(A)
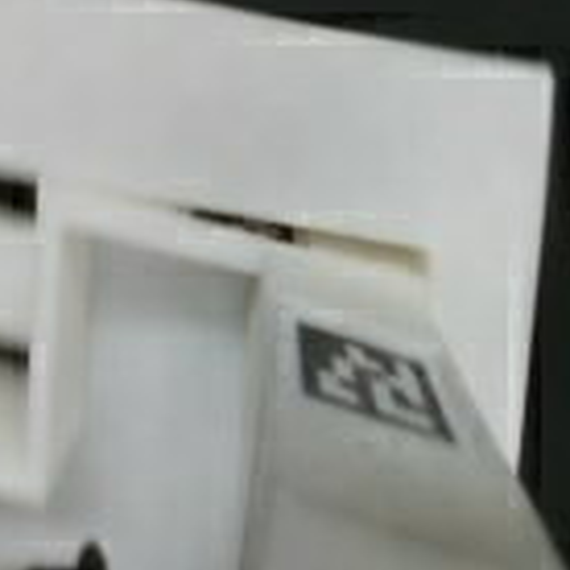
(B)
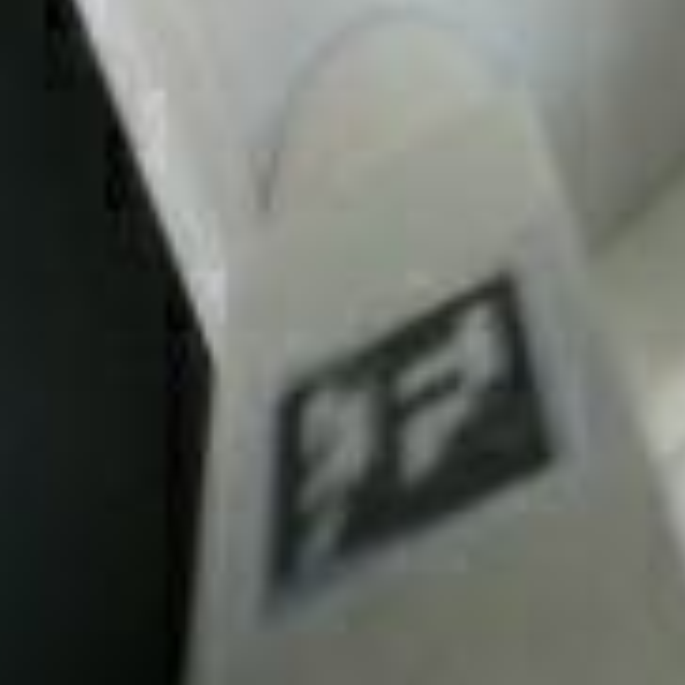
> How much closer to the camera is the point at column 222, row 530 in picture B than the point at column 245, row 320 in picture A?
6.9 cm.
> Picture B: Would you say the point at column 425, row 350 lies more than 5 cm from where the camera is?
Yes.
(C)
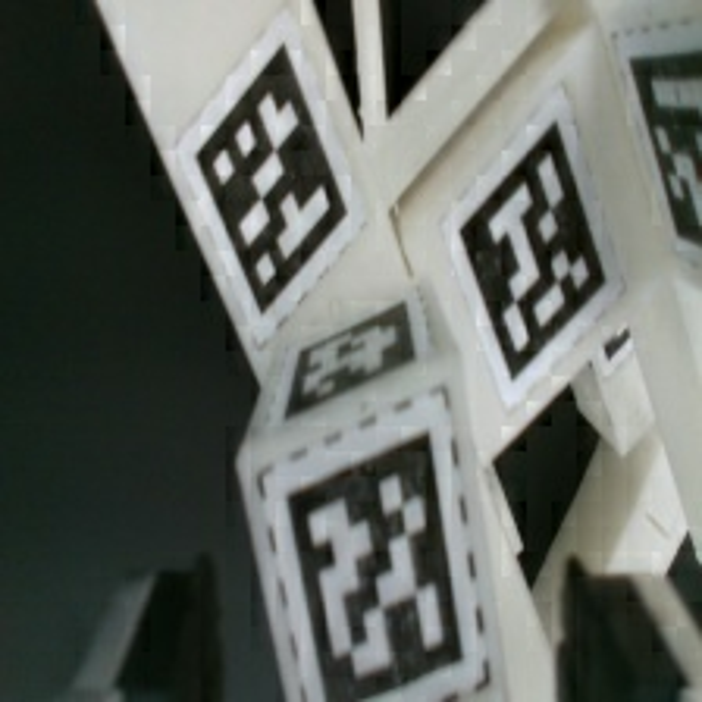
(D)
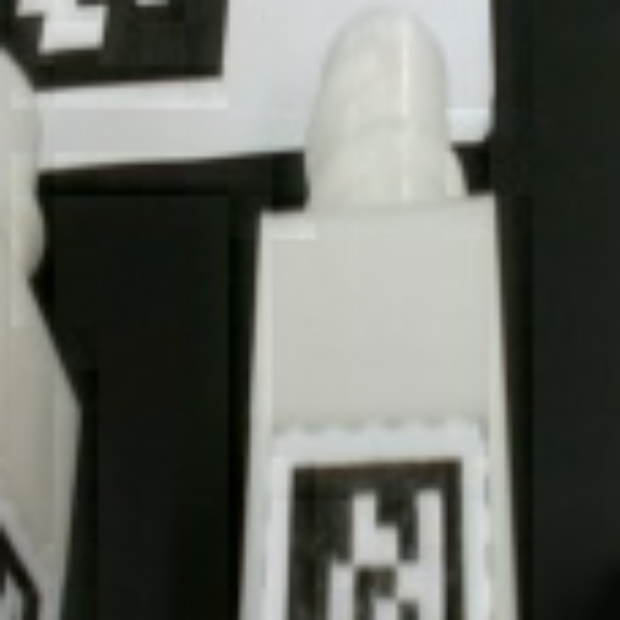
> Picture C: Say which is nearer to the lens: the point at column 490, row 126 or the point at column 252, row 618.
The point at column 490, row 126.
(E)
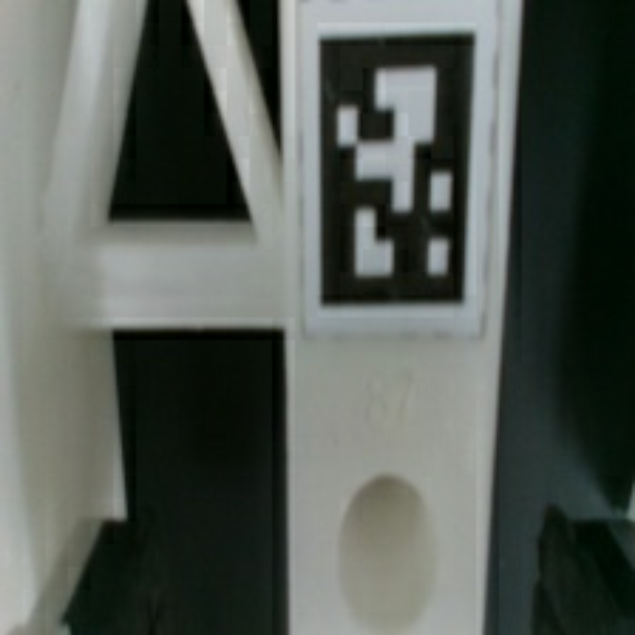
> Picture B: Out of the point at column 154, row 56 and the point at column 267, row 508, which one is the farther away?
The point at column 154, row 56.
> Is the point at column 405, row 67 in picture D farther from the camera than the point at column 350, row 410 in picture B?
Yes.
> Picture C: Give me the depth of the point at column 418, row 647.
7.5 cm.
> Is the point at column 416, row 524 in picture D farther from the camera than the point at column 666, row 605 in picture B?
Yes.
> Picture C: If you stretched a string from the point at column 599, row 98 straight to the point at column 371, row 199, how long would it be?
4.3 cm.
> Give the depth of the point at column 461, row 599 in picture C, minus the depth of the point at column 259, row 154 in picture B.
-6.7 cm.
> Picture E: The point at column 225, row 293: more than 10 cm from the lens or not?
No.
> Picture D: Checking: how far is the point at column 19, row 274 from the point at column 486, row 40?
8.4 cm.
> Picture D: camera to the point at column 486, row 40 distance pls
15.7 cm.
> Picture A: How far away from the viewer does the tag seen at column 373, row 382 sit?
9.2 cm.
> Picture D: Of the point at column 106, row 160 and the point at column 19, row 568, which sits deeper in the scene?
The point at column 106, row 160.
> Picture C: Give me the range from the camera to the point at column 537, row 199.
9.4 cm.
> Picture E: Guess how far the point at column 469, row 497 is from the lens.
6.8 cm.
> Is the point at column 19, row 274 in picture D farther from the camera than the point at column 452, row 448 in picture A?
Yes.
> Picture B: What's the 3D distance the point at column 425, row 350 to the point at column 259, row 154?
5.9 cm.
